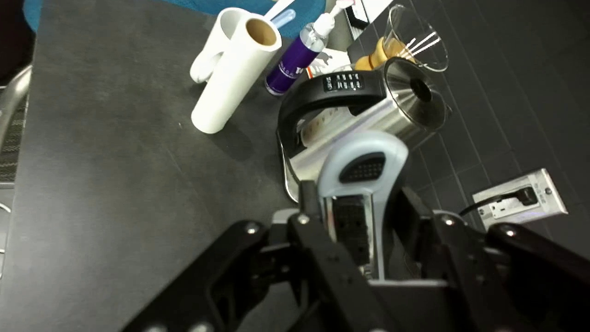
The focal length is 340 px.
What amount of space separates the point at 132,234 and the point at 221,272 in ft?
1.25

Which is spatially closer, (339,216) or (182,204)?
(339,216)

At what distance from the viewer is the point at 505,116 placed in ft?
1.75

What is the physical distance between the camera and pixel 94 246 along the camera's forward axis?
0.40 metres

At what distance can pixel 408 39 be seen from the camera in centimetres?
60.7

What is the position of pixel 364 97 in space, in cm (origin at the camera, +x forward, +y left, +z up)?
(41.7, -8.5, 8.5)

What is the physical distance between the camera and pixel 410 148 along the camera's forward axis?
470mm

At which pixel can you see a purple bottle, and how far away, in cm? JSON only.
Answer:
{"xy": [295, 62], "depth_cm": 58.3}

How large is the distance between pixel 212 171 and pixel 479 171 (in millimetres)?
435

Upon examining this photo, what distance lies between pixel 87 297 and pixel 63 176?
0.480 feet

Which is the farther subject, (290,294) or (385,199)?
(290,294)

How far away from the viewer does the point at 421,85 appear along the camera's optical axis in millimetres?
455

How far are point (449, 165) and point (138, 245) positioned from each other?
1.693ft

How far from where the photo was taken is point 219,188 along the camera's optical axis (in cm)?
51.2

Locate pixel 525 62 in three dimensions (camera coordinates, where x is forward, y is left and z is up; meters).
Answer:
(0.515, -0.350, 0.159)

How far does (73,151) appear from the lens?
1.401 feet

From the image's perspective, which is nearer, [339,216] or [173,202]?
[339,216]

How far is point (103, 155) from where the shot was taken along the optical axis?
0.44 m
